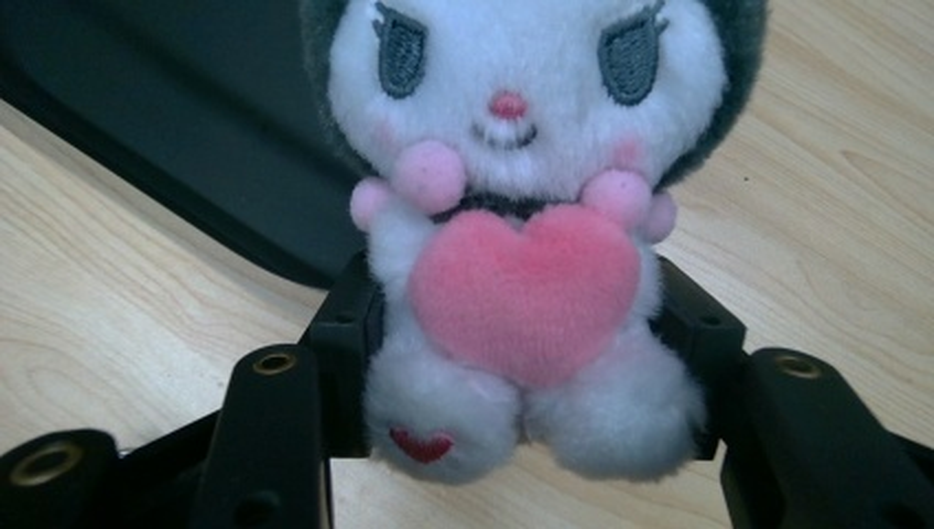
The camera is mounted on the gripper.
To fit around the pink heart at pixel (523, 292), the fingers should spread 3 centimeters.
